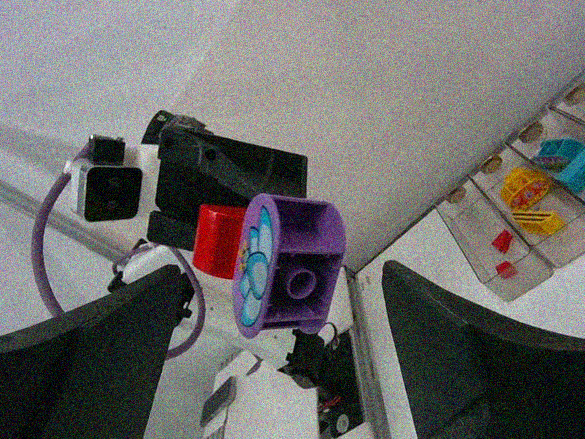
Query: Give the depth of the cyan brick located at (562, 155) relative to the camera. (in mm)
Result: Roughly 521 mm from the viewpoint.
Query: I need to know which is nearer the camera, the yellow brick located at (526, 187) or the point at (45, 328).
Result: The point at (45, 328) is the nearer one.
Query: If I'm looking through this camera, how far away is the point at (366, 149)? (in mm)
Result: I'd estimate 774 mm.
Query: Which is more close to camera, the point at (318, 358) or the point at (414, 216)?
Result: Should be the point at (318, 358).
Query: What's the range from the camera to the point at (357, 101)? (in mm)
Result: About 718 mm from the camera.
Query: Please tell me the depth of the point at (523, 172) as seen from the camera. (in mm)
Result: The camera is 562 mm from the point at (523, 172).
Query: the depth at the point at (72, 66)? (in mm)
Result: Approximately 694 mm.
